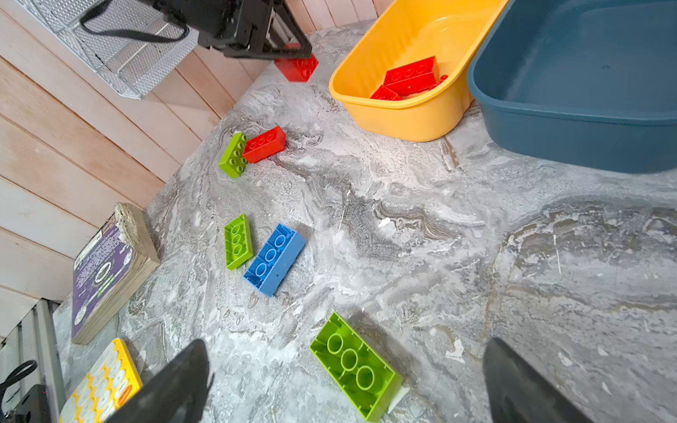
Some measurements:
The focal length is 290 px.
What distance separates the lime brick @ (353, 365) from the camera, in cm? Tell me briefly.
The depth of the lime brick @ (353, 365) is 22.4 cm.
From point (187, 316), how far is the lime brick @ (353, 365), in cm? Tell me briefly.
Going straight from point (187, 316) to the lime brick @ (353, 365) covers 23.6 cm.
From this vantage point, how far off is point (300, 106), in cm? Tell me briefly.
The estimated depth of point (300, 106) from the camera is 51.3 cm.
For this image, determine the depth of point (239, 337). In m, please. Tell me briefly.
The distance from the camera to point (239, 337) is 0.308 m.
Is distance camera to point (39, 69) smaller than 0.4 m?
nope
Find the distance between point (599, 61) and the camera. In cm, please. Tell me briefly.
Relative to the camera, point (599, 61) sits at a depth of 26.1 cm.
